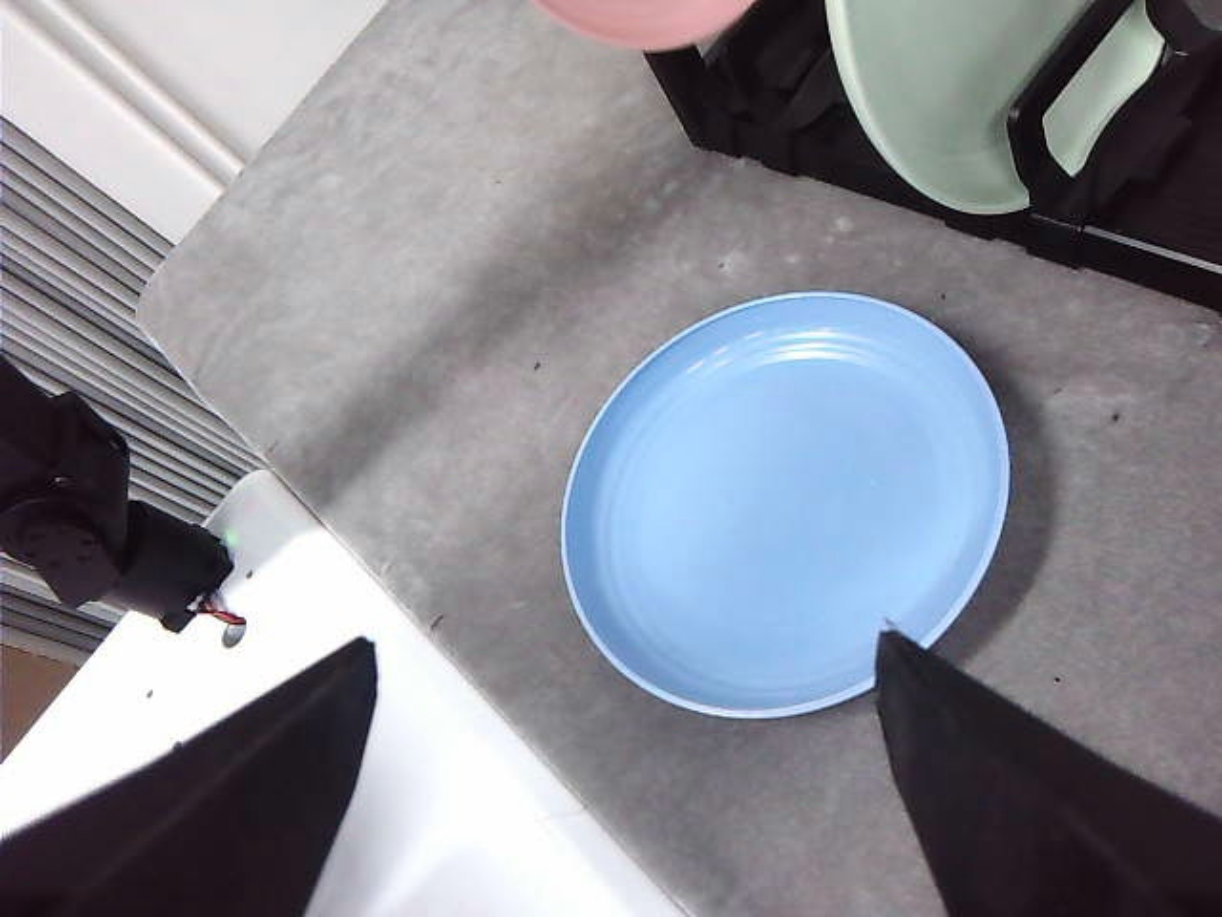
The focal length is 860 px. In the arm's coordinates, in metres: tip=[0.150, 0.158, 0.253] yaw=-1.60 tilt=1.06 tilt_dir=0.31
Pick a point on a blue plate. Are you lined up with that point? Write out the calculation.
Blue plate: pixel (787, 501)
Where the gripper would land if lowered vertically: (965, 886)
Offset right in the image ≈ -0.041 m
Offset up in the image ≈ 0.154 m
Image right, in the arm's axes = (cos(yaw), sin(yaw)) = (cos(-1.60), sin(-1.60)) = (-0.029, -1.000)
Image up, in the arm's axes = (-sin(yaw), cos(yaw)) = (1.000, -0.029)
Move = offset right × image right + offset up × image up = -0.041 × (-0.029, -1.000) + 0.154 × (1.000, -0.029) = (0.155, 0.037) m
Goal = tip + move = (0.150, 0.158) + (0.155, 0.037) = (0.305, 0.195) m
Length of the move = √(0.155² + 0.037²) = 0.159 m
Lined up (within 0.02 m)? 0.159 ≥ 0.02, so no
